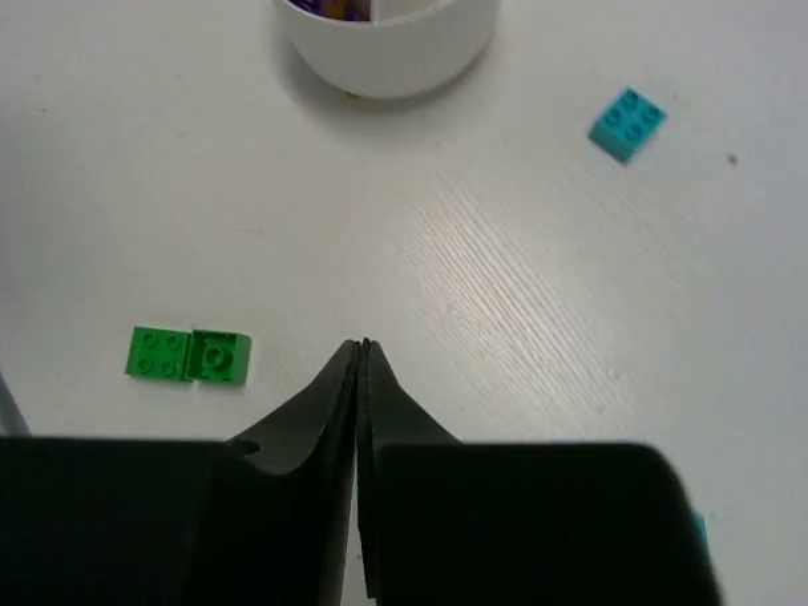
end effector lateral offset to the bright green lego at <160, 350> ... Left by 138mm
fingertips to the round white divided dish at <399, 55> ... 214mm
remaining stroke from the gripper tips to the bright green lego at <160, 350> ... 101mm
